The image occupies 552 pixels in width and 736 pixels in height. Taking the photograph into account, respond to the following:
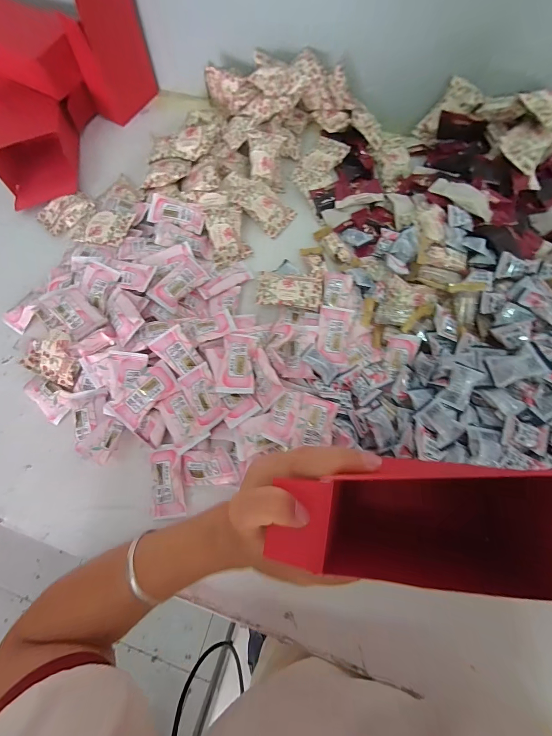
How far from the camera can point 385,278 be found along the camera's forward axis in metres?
0.37

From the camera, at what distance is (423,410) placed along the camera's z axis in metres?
0.31

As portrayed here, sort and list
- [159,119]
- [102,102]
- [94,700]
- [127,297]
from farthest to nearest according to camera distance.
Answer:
[159,119] > [102,102] > [127,297] > [94,700]

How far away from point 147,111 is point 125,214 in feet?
0.87

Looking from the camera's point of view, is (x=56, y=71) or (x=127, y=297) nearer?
(x=127, y=297)

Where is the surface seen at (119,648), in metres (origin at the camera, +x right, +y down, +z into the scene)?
(-0.454, 0.813, 0.856)

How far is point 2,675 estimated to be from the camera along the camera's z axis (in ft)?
0.69

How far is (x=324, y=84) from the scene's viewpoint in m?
0.42

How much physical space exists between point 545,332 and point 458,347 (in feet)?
0.27

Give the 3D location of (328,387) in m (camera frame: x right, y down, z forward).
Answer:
(0.059, 0.022, 0.328)

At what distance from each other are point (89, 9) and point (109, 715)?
710 mm

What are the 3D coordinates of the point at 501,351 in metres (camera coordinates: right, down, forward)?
(0.230, -0.016, 0.302)

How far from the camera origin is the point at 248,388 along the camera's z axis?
32.1 cm

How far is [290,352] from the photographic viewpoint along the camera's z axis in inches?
13.62

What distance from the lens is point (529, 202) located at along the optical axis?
0.40m

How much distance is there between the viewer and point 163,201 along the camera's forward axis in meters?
0.41

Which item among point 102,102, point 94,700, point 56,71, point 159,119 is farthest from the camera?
point 159,119

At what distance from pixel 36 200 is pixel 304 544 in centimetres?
59.8

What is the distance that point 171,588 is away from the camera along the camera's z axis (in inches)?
8.74

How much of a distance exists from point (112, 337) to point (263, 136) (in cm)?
34.4

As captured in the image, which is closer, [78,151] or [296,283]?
[296,283]

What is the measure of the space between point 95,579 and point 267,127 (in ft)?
1.90

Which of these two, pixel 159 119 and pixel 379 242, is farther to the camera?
pixel 159 119
